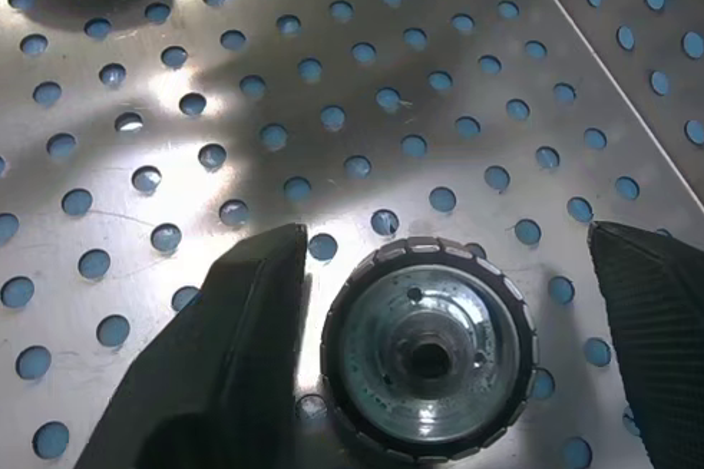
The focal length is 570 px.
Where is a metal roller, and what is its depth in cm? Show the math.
Position in the image: (422, 349)
Edges: (336, 298), (522, 409)
Apparent size = sqrt((522 - 336)^2 + (409 - 298)^2) = 217 px
Physical size: about 3.6 cm
Depth = focal length * physical size / apparent size = 570 * 3.6 / 217 = 9.5 cm
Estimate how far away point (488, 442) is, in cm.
9.2
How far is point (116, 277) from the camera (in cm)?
11.2
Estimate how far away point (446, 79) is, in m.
0.139
